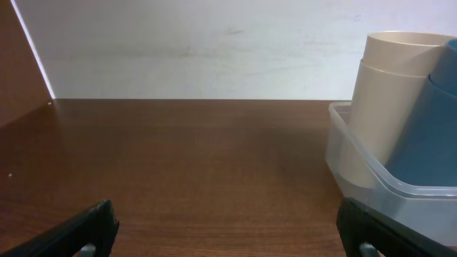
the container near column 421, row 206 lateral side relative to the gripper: right
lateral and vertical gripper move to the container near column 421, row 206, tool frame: 180 mm to the right, then 87 mm down
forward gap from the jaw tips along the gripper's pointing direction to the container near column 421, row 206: 90 mm
